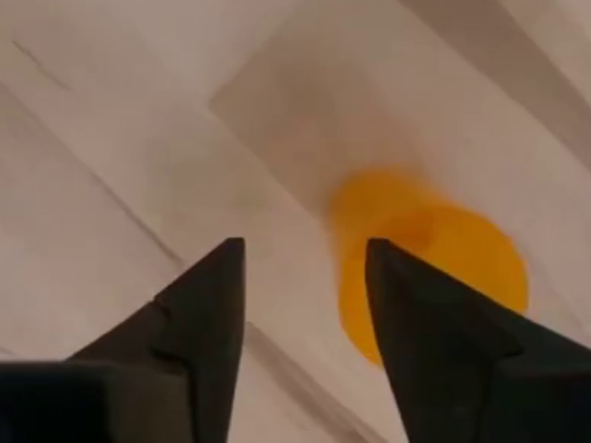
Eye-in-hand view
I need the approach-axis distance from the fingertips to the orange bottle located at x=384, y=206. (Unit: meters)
about 0.064 meters
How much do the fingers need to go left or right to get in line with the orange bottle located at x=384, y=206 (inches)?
right: 1.2 inches
